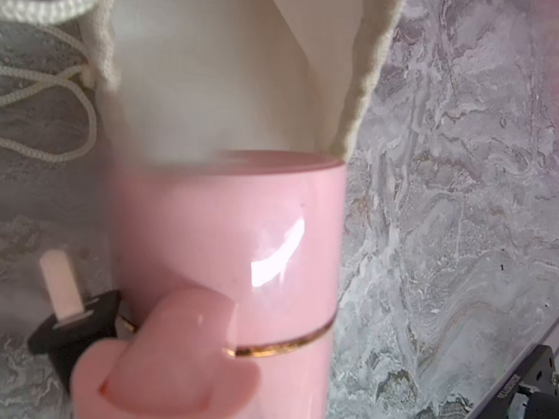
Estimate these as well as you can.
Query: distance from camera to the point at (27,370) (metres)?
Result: 0.138 metres.
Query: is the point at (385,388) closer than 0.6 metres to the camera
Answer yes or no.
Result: Yes.
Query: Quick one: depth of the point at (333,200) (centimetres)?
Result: 9.4 centimetres.
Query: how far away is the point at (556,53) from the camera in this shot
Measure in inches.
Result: 25.5 inches.
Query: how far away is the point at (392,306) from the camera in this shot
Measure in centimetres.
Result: 32.7 centimetres.
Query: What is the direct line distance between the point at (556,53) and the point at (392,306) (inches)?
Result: 19.6 inches.
